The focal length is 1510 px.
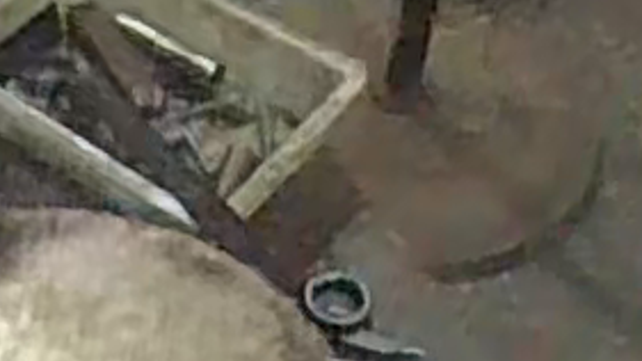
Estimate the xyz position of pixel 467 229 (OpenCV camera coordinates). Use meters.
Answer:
(0.157, 0.053, 1.649)

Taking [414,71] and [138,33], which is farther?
[414,71]

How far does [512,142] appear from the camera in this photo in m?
1.647

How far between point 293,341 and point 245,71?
285mm

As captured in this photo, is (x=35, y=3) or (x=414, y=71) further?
(x=414, y=71)

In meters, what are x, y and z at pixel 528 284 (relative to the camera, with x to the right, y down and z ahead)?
(0.222, 0.112, 1.641)

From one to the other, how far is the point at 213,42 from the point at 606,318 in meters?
0.977

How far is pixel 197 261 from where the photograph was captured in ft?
1.659

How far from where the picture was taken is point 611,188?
164.5 cm

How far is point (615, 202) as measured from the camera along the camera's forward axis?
164.6cm

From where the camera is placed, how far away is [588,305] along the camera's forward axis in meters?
1.640

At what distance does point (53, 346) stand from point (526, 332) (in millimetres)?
1205

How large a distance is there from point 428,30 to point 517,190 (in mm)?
196

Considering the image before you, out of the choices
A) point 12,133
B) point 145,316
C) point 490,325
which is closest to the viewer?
point 145,316

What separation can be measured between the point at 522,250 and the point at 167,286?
1.178 metres

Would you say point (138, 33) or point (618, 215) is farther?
point (618, 215)

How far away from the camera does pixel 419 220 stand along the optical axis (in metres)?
1.658

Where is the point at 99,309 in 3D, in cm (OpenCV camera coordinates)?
(-7.3, 4.2, 49.3)

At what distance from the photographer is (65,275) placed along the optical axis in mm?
498

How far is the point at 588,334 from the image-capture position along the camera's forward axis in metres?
1.638

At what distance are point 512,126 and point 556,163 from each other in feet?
0.198

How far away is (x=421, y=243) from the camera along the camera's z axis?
164.6 centimetres

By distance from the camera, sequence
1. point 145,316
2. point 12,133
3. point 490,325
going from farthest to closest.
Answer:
point 490,325 → point 12,133 → point 145,316
